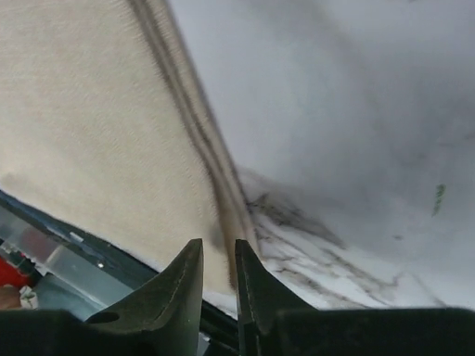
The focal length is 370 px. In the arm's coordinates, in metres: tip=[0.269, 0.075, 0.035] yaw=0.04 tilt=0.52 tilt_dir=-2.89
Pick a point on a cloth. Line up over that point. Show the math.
Cloth: at (67, 88)
Spot straight below the gripper: (242, 210)
Gap right in the image ≈ -0.084 m
Gap up in the image ≈ 0.033 m
Image right, in the arm's axes = (cos(yaw), sin(yaw)) = (cos(0.04), sin(0.04)) = (0.999, 0.040)
Image up, in the arm's axes = (-sin(yaw), cos(yaw)) = (-0.040, 0.999)
Move = gap right × image right + gap up × image up = -0.084 × (0.999, 0.040) + 0.033 × (-0.040, 0.999) = (-0.085, 0.030) m
New position = tip + move = (0.269, 0.075) + (-0.085, 0.030) = (0.184, 0.105) m
Length of the move = √((-0.085)² + 0.030²) = 0.090 m
Already lined up (within 0.02 m)? 0.090 ≥ 0.02, so no
